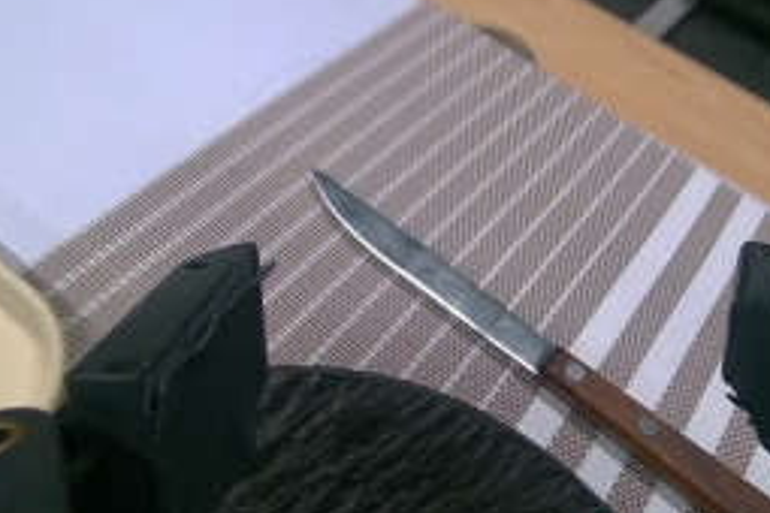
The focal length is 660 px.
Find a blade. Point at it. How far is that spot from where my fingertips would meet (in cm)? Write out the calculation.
Where the fingertips would meet: pixel (488, 279), depth ≈ 11.2 cm
Blade: pixel (381, 236), depth ≈ 23.7 cm
Ahead = object depth − fingertip depth = 23.7 − 11.2 = 12.5 cm
Right of the fingertips ≈ -2.8 cm
Down from the fingertips ≈ -0.8 cm
Total distance = √(ahead² + right² + down²) = √(12.5² + (-2.8)² + (-0.8)²) = 12.8 cm
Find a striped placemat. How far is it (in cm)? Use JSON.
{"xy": [587, 221], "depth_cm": 26.0}
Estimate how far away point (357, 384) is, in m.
0.180
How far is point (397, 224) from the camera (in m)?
0.242
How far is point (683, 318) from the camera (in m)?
0.243
